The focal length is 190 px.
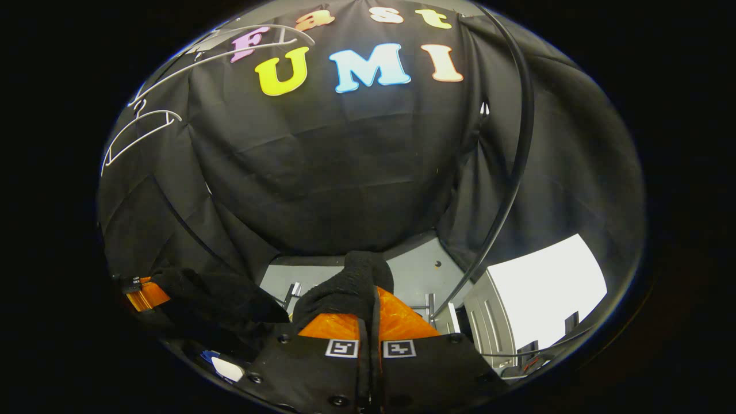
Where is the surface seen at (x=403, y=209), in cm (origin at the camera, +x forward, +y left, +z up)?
(103.7, -18.8, 1.2)

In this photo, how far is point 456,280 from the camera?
96.9 cm

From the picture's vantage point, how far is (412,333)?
0.075m

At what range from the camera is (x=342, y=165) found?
0.838 meters

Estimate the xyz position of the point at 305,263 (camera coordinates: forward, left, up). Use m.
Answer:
(1.210, 0.464, -0.417)

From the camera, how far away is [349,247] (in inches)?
45.94

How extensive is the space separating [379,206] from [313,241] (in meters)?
0.477

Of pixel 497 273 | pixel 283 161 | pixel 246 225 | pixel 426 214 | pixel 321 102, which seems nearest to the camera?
pixel 497 273

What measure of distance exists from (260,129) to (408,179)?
798 mm

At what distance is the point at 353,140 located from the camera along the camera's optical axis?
0.776 m

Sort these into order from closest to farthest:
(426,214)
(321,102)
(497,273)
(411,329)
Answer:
(411,329) → (497,273) → (321,102) → (426,214)

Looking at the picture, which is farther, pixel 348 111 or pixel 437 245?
pixel 437 245

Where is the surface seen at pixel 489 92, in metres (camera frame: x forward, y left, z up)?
(0.544, -0.553, 0.627)

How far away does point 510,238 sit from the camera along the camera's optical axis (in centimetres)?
73.7

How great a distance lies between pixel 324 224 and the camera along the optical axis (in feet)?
3.365

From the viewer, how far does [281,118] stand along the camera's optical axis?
685 millimetres

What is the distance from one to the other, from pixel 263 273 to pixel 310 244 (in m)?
0.494

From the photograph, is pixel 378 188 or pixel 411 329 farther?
pixel 378 188

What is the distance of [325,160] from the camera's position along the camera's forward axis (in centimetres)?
81.8

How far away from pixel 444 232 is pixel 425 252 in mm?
208

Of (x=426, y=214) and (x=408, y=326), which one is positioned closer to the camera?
(x=408, y=326)

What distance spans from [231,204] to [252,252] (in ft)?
1.269

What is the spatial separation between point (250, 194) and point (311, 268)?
27.14 inches
